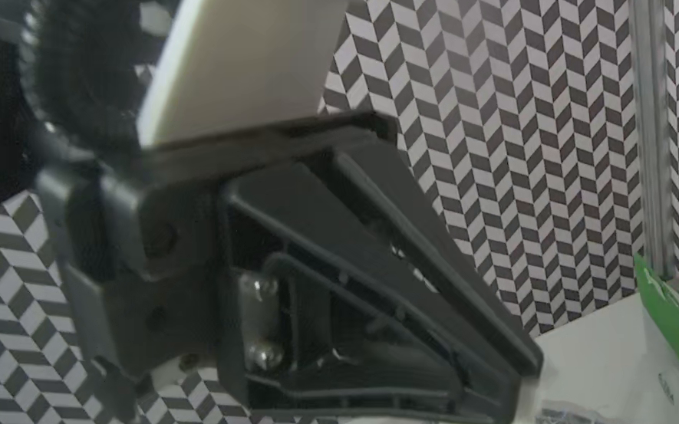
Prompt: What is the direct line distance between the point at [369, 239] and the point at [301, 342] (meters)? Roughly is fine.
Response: ~0.04 meters

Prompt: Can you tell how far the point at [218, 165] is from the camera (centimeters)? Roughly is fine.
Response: 13 centimeters, roughly.

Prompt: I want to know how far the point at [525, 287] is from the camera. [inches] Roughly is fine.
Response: I'd say 28 inches.

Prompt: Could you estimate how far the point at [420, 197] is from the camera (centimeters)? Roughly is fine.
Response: 14 centimeters from the camera.

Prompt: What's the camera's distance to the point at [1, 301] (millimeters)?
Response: I'd estimate 639 millimeters.

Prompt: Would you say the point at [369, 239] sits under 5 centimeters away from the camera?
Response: nope

